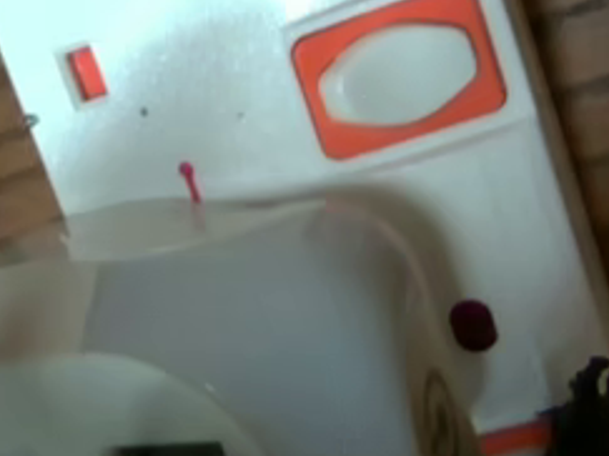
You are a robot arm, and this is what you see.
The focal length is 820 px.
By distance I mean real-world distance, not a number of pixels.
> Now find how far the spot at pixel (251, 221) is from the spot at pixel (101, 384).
My estimate is 0.023 m.
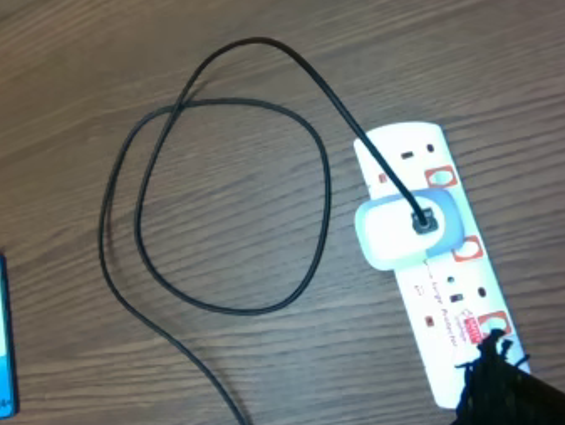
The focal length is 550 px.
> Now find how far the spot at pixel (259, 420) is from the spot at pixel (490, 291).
My estimate is 0.204 m.
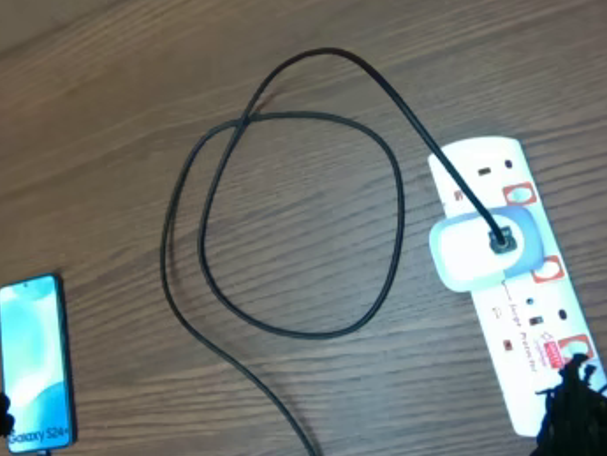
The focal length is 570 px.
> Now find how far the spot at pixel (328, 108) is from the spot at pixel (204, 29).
My estimate is 0.153 m.
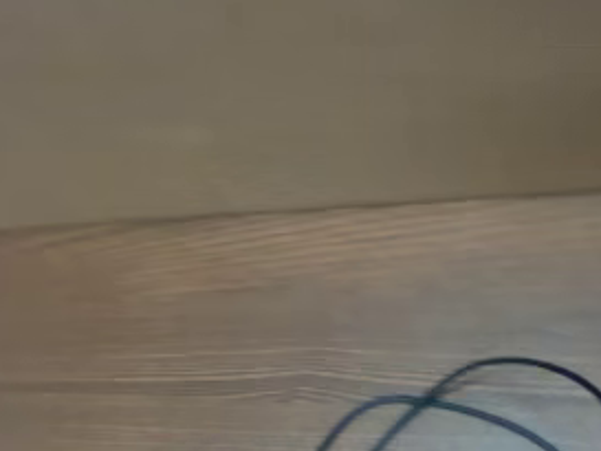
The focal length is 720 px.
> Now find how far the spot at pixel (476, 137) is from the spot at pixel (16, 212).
My estimate is 0.463 m.
